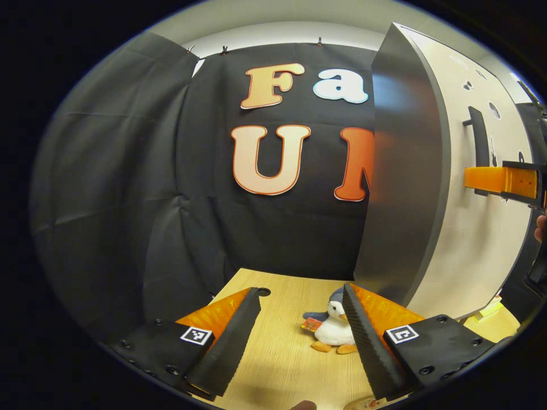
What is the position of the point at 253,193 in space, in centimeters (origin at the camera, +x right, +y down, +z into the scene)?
(-8.2, -5.1, 73.0)

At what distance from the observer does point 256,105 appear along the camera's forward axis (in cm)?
67.7

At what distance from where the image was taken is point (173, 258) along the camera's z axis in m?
0.691

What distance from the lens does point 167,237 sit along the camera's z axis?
26.69 inches

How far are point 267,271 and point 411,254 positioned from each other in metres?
0.671

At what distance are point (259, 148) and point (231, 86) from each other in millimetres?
422

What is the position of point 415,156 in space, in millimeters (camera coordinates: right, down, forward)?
(236, -97, 230)

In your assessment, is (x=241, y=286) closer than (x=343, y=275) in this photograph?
Yes

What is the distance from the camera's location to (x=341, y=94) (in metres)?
0.597

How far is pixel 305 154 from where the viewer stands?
661mm

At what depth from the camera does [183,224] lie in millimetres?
745

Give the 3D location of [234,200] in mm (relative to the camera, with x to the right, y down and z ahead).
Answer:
(-169, -21, 773)

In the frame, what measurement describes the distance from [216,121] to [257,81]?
0.284 meters

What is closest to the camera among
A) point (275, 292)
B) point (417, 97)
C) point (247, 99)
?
point (417, 97)

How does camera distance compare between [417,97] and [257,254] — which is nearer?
[417,97]

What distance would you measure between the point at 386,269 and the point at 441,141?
0.293 metres

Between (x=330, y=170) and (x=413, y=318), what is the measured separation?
633 millimetres

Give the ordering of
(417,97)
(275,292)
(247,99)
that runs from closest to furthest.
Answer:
(417,97) → (275,292) → (247,99)

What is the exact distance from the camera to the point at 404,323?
6.2cm

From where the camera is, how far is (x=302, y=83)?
62.3cm

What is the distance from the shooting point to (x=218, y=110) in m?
0.714

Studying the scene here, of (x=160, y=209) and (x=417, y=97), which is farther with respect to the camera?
(x=160, y=209)

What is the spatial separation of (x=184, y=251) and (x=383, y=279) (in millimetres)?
776
